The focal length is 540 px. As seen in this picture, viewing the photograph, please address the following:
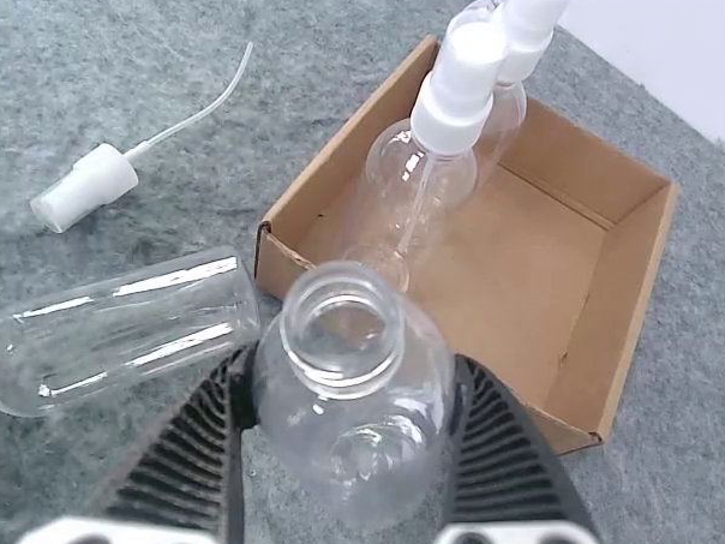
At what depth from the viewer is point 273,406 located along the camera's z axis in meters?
0.12

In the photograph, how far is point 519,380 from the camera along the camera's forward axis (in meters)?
0.27

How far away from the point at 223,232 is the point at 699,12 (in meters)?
0.34

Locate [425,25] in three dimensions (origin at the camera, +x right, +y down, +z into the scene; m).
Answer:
(0.046, -0.178, 0.393)

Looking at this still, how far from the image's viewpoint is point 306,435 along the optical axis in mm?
115

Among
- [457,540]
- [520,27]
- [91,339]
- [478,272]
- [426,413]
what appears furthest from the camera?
[478,272]

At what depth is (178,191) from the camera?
0.27m

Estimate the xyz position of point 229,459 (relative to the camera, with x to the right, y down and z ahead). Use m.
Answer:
(-0.023, 0.033, 0.096)

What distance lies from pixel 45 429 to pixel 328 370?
15.6cm

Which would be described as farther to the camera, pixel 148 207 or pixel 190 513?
pixel 148 207

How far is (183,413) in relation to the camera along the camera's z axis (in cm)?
10.2

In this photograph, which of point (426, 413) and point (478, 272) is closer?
point (426, 413)

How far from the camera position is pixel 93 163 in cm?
24.9

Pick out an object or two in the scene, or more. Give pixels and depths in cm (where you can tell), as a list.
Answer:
- cardboard box (598, 296): 29.0 cm
- clear open-necked bottle (347, 390)

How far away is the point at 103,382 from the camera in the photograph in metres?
0.22

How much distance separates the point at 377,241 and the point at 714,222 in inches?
9.62

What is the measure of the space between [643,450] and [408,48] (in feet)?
0.94

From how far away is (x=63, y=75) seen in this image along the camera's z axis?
29.5 centimetres
